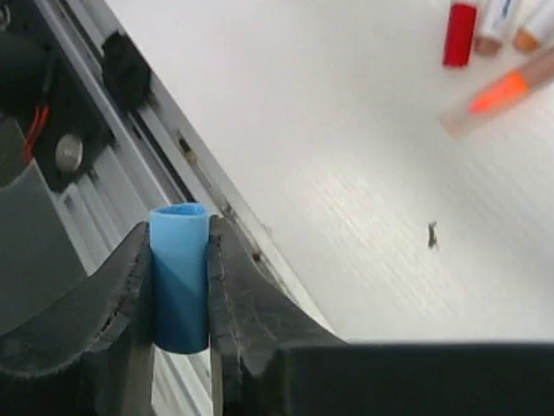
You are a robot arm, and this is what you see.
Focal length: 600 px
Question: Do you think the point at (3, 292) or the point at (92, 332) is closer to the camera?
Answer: point at (92, 332)

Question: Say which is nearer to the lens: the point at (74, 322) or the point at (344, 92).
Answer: point at (74, 322)

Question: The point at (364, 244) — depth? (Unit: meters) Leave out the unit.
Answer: 0.314

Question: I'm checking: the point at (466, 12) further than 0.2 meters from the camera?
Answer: yes

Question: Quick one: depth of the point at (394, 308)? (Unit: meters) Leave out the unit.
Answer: 0.304

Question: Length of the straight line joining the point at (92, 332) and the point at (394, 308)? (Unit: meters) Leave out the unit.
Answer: 0.241

